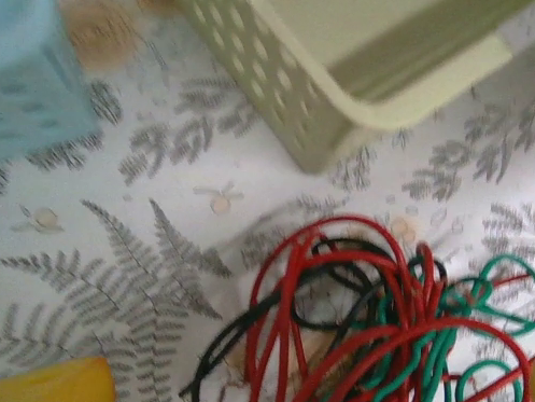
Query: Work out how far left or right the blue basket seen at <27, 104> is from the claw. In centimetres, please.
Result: My estimate is 9.9 cm to the left.
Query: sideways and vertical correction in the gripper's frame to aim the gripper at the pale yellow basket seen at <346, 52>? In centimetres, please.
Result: The in-plane displacement from the gripper axis to the pale yellow basket seen at <346, 52> amounts to 1.6 cm to the right and 5.5 cm up.
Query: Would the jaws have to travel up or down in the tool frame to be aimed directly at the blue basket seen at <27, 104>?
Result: In the tool frame, the vertical direction toward the blue basket seen at <27, 104> is up.
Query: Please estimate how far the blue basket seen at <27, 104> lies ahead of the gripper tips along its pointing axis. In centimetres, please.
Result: Approximately 7.5 cm.
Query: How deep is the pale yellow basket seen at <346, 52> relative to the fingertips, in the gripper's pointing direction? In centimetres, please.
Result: The pale yellow basket seen at <346, 52> is 17.2 cm ahead.
